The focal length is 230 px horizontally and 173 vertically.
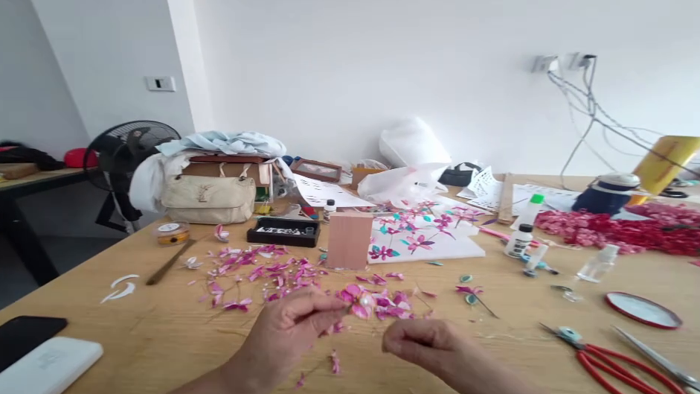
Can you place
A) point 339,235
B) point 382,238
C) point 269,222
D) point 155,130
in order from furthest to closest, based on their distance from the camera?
1. point 155,130
2. point 269,222
3. point 382,238
4. point 339,235

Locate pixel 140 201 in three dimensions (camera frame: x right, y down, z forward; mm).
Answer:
(-631, 19, 623)

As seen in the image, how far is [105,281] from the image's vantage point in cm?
36.7

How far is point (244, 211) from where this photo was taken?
606 millimetres

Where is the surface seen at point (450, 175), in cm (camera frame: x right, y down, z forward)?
(44.6, -13.3, 112.5)

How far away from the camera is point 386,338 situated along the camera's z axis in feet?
0.832

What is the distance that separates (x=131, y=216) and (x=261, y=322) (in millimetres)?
1319

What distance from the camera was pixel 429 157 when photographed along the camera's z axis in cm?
115.1

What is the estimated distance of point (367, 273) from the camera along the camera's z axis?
0.456 m

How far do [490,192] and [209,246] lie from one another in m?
1.040

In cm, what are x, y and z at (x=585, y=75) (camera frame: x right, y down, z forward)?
(100.4, -70.1, 111.8)

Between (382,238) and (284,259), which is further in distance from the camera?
(382,238)

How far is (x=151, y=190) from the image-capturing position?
61.9 centimetres

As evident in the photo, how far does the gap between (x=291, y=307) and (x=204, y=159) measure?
60.7 centimetres

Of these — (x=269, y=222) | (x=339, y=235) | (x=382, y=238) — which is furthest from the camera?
(x=269, y=222)

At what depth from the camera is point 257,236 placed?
52.9cm

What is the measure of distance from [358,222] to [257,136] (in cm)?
42.5

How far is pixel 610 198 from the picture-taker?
31.51 inches

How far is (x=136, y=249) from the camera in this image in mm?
462

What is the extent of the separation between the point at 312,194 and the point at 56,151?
1.432 meters

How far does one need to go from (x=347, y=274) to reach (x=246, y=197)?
1.202 feet

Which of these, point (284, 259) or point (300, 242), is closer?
point (284, 259)
